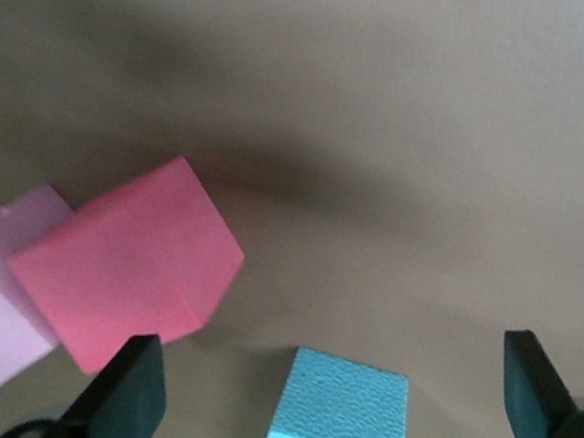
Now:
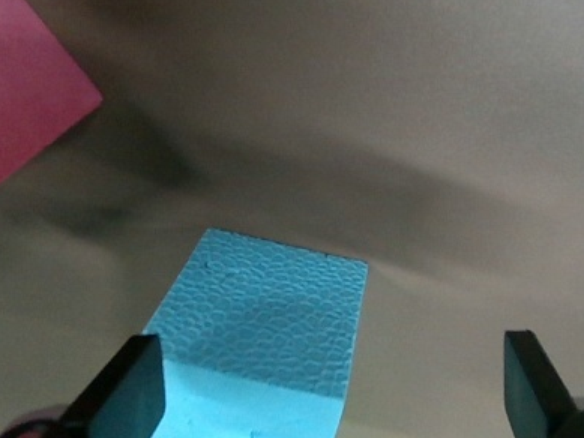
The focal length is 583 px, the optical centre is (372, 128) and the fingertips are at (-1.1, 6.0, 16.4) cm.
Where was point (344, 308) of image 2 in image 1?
[396, 408]
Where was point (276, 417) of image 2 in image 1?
out of view
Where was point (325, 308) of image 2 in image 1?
[383, 408]
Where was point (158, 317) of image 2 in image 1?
[279, 411]
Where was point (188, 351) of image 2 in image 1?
[303, 432]
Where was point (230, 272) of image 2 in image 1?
[319, 380]
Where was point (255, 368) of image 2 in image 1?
out of view
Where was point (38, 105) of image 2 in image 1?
[218, 265]
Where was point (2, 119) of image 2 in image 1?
[204, 273]
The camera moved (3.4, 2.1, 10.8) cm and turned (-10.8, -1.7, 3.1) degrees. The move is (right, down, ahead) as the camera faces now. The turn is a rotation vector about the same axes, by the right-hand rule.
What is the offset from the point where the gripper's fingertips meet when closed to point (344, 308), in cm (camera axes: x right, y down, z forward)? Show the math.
In image 1: (396, 408)
Lens distortion: small
With the camera's turn undone = (396, 408) rotated by (10.8, 1.7, -3.1) degrees = (422, 281)
Shift in x = 422 - 344 = 78 px
Pixels from centre = 422 - 372 = 50 px
Depth = (focal length * move right - pixels from centre * move ahead) / shift = (583 * 3.4 - 50 * 10.8) / 78 = (1982.2 - 540) / 78 = 1442.2 / 78 = 18.5 cm
Right of the camera = (x - centre x) * depth / focal length = (344 - 372) * 18.5 / 583 = -0.9 cm
Down from the camera = (y - centre y) * depth / focal length = (308 - 128) * 18.5 / 583 = 5.7 cm
Offset = (right, down, depth) - fingertips = (-0.9, 5.7, 18.5) - (-1.1, 6.0, 16.4) = (0.2, -0.3, 2.1) cm
Between the fingers? no
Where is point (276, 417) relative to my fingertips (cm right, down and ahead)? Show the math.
In image 1: out of view, so can't triangulate
Depth ~ 15.7 cm
Right of the camera = (x - centre x) * depth / focal length = (276 - 372) * 15.7 / 583 = -2.6 cm
Down from the camera = (y - centre y) * depth / focal length = (417 - 128) * 15.7 / 583 = 7.8 cm
Offset = (right, down, depth) - fingertips = (-2.6, 7.8, 15.7) - (-1.1, 6.0, 16.4) = (-1.5, 1.8, -0.7) cm
Between the fingers? maybe
